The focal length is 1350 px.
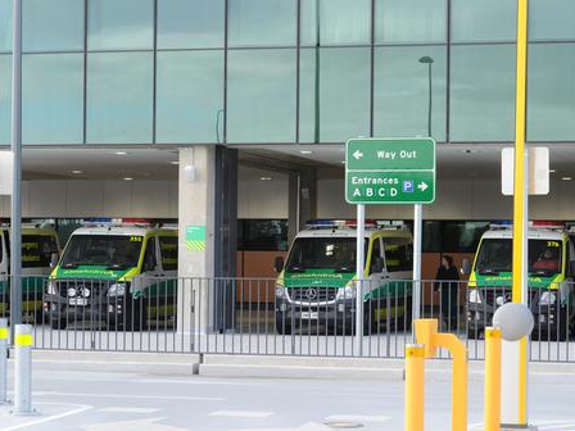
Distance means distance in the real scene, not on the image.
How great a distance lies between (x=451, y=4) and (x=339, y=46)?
233cm

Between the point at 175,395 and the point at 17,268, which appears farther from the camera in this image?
the point at 17,268

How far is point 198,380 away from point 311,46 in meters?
8.88

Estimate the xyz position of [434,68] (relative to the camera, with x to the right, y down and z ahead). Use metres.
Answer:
(2.86, -2.86, 26.20)

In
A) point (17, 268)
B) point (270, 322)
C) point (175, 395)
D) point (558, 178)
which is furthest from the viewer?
point (558, 178)

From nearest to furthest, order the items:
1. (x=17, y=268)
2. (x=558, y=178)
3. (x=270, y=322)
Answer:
(x=17, y=268)
(x=270, y=322)
(x=558, y=178)

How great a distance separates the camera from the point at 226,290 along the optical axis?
2561cm

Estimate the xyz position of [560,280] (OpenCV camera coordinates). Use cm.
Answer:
(538, 128, 2658)

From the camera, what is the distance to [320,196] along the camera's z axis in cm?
4076

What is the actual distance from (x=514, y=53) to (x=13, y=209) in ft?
32.6

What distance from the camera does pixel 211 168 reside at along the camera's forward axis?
27.6m

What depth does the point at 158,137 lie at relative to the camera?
27.5 m

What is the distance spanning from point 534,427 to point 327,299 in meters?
13.0

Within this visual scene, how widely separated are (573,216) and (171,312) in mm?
14906

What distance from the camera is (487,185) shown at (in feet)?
129

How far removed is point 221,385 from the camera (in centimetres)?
1938

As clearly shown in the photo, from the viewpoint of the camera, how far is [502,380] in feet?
43.2

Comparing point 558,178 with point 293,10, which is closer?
point 293,10

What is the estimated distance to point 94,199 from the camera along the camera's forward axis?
4238 cm

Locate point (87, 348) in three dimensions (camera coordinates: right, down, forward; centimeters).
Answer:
(-345, 229, 2322)

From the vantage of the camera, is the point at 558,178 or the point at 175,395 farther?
the point at 558,178

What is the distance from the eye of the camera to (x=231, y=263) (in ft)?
93.9

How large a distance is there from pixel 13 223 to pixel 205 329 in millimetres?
3960
